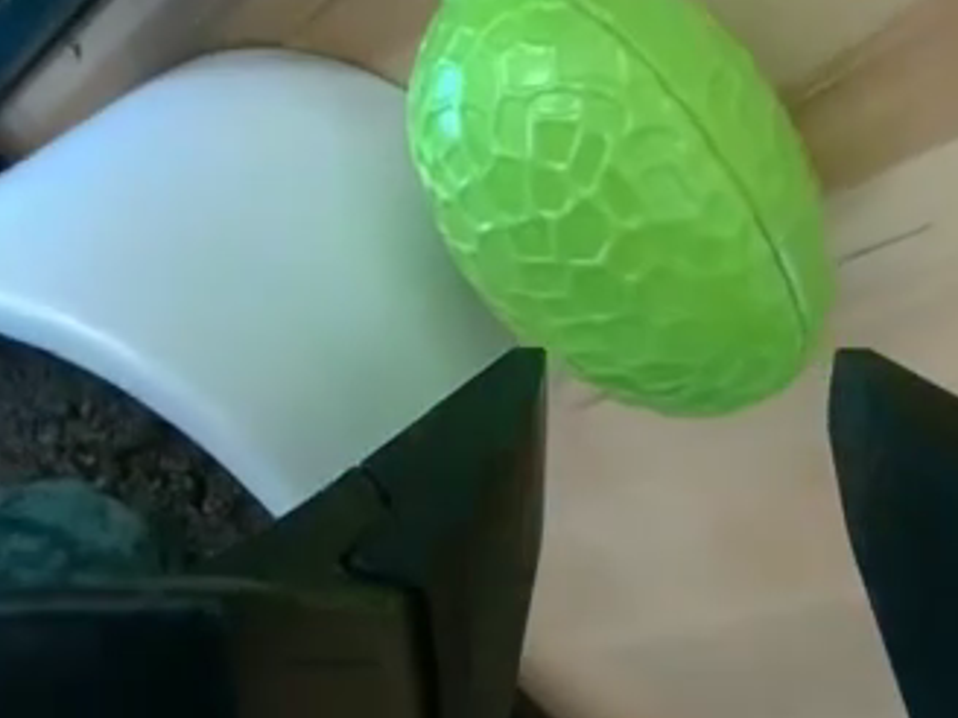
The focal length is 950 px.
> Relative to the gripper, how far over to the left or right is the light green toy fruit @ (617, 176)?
1.1 centimetres to the left.
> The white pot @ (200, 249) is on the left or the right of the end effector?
Hmm, left.
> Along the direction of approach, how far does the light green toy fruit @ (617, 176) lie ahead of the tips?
Estimated 1.0 centimetres.
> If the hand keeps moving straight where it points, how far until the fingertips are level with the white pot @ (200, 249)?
I'd say 1.5 centimetres.
